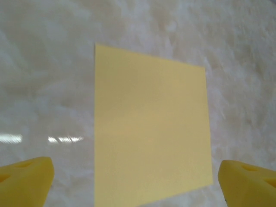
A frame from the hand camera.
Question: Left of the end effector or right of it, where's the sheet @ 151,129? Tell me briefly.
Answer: Right!

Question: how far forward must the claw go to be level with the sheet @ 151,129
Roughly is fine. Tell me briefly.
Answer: That'd be 11 cm.

